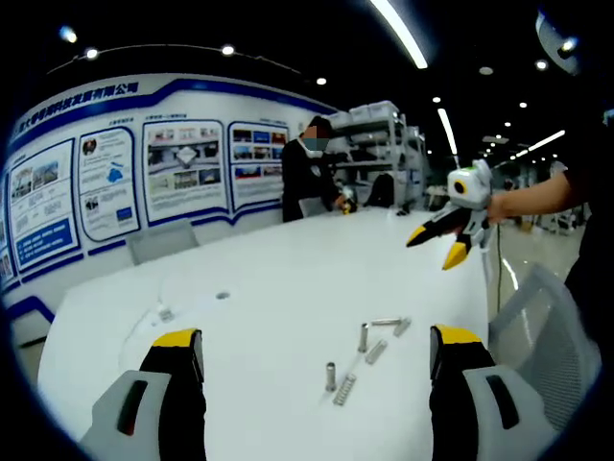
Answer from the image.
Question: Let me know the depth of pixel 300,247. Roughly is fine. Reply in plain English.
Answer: About 87 centimetres.

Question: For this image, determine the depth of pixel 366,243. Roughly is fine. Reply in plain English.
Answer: Estimated at 87 centimetres.

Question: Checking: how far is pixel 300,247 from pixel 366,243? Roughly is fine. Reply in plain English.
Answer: About 28 centimetres.

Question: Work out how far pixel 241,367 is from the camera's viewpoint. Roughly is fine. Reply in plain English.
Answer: Roughly 27 centimetres from the viewpoint.

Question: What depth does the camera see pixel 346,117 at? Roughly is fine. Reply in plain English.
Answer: Close to 249 centimetres.

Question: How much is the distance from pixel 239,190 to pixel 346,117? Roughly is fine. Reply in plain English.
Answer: roughly 177 centimetres

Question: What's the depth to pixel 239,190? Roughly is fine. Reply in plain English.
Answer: About 231 centimetres.

